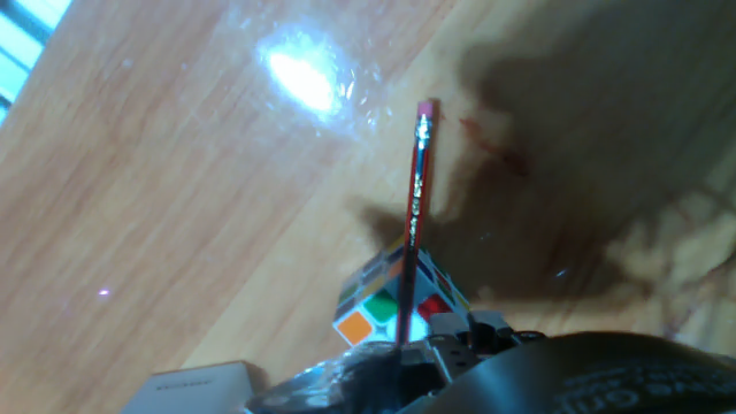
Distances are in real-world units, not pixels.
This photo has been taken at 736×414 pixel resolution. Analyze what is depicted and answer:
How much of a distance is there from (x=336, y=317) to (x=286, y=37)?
0.15 metres

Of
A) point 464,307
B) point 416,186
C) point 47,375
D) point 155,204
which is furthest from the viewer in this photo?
point 47,375

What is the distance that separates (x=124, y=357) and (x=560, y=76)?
1.038 ft

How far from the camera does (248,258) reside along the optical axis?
318 mm

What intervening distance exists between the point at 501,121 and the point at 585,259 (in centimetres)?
9.9

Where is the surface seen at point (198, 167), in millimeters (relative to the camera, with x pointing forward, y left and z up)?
(304, 103, 25)

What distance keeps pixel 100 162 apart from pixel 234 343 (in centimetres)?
13.5

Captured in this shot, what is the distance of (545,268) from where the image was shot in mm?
316

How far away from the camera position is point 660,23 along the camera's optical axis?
0.28m

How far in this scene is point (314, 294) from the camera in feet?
1.06

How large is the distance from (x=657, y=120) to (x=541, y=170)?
0.225 ft

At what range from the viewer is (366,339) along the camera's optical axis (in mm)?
270

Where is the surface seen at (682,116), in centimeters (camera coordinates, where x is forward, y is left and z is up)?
(29.3, -17.2, 5.3)

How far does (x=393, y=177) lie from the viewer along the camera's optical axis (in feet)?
1.00

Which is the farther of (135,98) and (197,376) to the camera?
(197,376)

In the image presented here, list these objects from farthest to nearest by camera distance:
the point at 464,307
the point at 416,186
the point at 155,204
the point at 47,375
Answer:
the point at 47,375 > the point at 155,204 > the point at 464,307 > the point at 416,186

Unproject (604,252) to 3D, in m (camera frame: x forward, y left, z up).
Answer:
(0.313, -0.137, -0.025)

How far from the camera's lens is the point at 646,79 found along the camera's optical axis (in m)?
0.29

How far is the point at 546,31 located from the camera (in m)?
0.28

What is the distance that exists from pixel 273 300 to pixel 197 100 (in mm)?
127

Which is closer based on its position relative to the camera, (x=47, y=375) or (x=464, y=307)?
(x=464, y=307)

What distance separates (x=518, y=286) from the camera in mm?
320

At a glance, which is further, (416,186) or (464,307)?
(464,307)
